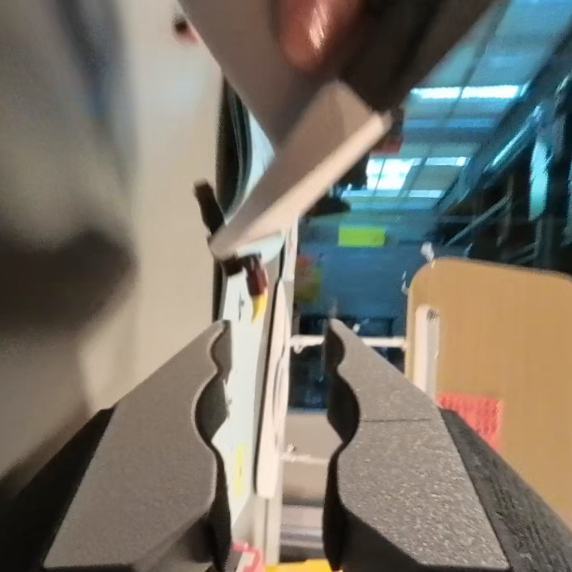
Question: Where along the depth axis is the point at (44, 223), counting from the camera? A rough figure will do.
Answer: About 0.10 m

Question: Of the two, the point at (498, 260) and the point at (104, 112), which is closest to the camera?
Answer: The point at (104, 112)

Question: How far is the point at (336, 560) from where the picture was taken? A rough figure will do.
Answer: About 0.07 m

Question: Checking: how far is the point at (495, 64) from my camera right now? A rough figure will do.
Answer: About 5.13 m

Question: Calculate the distance from the point at (42, 455) to the point at (498, 260). A rough figure will do.
Answer: About 5.72 m

Question: How much distance lies between the point at (266, 496) and the point at (104, 112), point to point? A rough figure will do.
Answer: About 0.39 m

Question: Straight-line distance, the point at (495, 64) to the point at (336, 560)? A rough figure will do.
Answer: About 6.02 m

